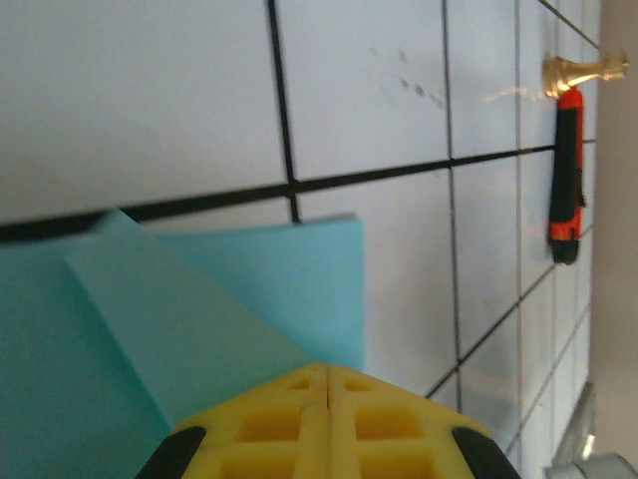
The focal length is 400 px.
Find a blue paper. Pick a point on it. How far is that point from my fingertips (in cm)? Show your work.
Where the fingertips would meet: pixel (323, 385), depth ≈ 9.4 cm
Blue paper: pixel (197, 349), depth ≈ 8.1 cm
Forward = object depth − fingertip depth = 8.1 − 9.4 = -1.3 cm
Right of the fingertips ≈ -2.6 cm
Down from the fingertips ≈ -1.2 cm
Straight-line distance = √(forward² + right² + down²) = √((-1.3)² + (-2.6)² + (-1.2)²) = 3.1 cm
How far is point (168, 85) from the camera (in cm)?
8.1
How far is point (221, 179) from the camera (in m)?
0.091
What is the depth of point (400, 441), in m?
0.060
